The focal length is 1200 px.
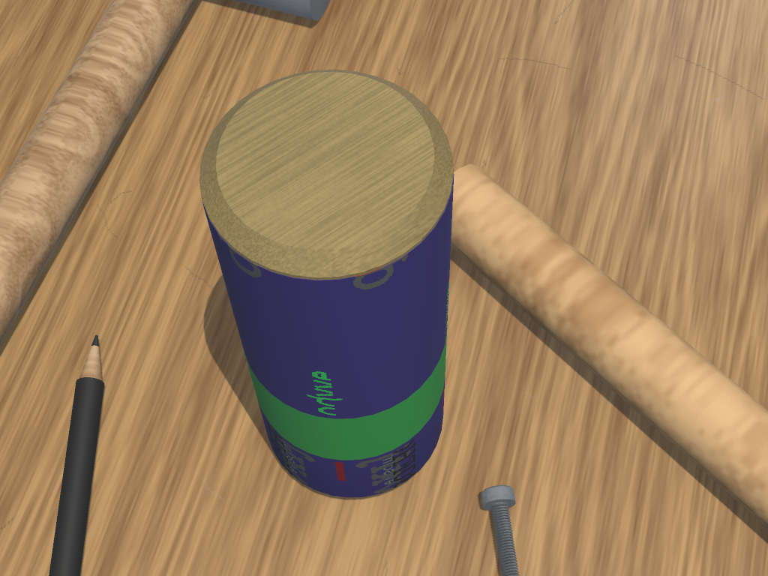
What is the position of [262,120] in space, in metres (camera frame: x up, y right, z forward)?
(0.035, -0.026, 0.251)

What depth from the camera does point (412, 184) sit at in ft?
0.794

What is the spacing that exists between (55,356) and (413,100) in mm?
174

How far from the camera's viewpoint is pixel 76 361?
374 millimetres

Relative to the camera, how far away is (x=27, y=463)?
0.358 meters

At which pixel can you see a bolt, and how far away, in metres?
(502, 523), 0.338 metres

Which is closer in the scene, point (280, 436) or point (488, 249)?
point (280, 436)

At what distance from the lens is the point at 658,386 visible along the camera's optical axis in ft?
1.115

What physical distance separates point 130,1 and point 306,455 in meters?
0.184

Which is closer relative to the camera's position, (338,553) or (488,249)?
(338,553)

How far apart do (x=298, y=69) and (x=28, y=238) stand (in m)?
0.118

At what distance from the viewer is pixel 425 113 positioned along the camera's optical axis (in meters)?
0.253

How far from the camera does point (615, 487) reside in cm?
34.9

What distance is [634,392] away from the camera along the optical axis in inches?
13.60

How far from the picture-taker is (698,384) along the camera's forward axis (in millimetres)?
337

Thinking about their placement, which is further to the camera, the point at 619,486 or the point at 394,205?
the point at 619,486

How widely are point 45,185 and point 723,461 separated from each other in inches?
8.74

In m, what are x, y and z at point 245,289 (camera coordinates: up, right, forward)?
(0.000, -0.029, 0.254)
